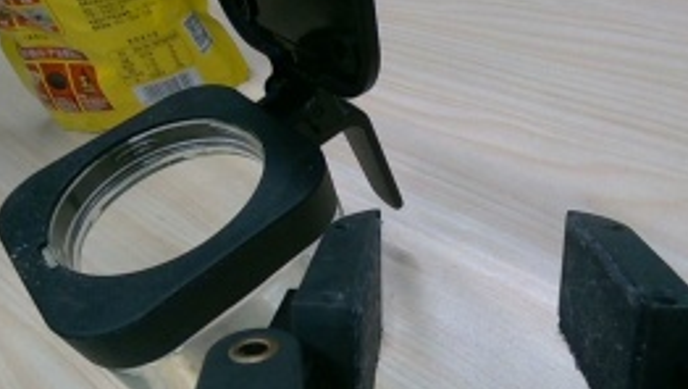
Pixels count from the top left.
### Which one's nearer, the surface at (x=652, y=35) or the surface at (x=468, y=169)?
Weighing the surface at (x=652, y=35) against the surface at (x=468, y=169) for camera distance, the nearer is the surface at (x=468, y=169).

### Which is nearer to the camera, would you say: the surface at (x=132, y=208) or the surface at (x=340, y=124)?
Comparing how far the surface at (x=132, y=208) and the surface at (x=340, y=124) are from the camera, the nearer is the surface at (x=340, y=124).

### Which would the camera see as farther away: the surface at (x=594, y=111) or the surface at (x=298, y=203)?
Of the surface at (x=594, y=111) and the surface at (x=298, y=203), the one sitting further away is the surface at (x=594, y=111).

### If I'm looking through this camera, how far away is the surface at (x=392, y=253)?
The distance between the camera and the surface at (x=392, y=253) comes out to 22.9 cm.

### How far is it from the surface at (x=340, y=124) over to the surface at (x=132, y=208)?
The vector from the surface at (x=340, y=124) to the surface at (x=132, y=208) has a length of 15.4 cm.

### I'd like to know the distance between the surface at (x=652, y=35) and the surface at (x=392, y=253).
Going straight from the surface at (x=652, y=35) to the surface at (x=392, y=253) covers 19.3 cm.

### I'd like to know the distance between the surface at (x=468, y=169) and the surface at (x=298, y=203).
The surface at (x=298, y=203) lies at a distance from the surface at (x=468, y=169) of about 13.1 cm.

